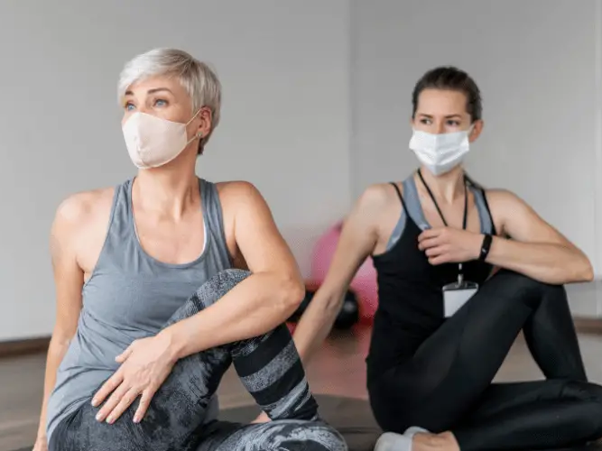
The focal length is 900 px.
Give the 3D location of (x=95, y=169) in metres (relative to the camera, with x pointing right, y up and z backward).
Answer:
(-1.16, 0.32, -5.04)

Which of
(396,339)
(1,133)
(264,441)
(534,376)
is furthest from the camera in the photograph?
(1,133)

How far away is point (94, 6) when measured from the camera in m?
5.01

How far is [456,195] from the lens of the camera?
246cm

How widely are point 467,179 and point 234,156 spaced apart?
3.39m

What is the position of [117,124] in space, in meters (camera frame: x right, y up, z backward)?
(-1.05, 0.58, -5.12)

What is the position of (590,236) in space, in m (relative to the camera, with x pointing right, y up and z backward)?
(1.56, -0.06, -4.83)

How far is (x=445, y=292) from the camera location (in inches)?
90.2

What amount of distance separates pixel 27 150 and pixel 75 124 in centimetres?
32

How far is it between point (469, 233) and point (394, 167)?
13.3 feet

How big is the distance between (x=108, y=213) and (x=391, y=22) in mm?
4985

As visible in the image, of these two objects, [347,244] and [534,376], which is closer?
[347,244]

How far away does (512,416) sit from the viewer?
227cm

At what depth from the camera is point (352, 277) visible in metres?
2.37

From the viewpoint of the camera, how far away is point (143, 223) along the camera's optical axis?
5.61 feet

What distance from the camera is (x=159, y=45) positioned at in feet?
17.7

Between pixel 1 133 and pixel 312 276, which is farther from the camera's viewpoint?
pixel 312 276

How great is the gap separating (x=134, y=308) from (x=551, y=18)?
4.05 metres

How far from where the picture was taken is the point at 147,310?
5.33 feet

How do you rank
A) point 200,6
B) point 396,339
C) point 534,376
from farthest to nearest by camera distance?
point 200,6 → point 534,376 → point 396,339

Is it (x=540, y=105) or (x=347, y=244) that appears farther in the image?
(x=540, y=105)

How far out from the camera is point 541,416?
7.42 feet

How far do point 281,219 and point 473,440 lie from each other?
3.98m
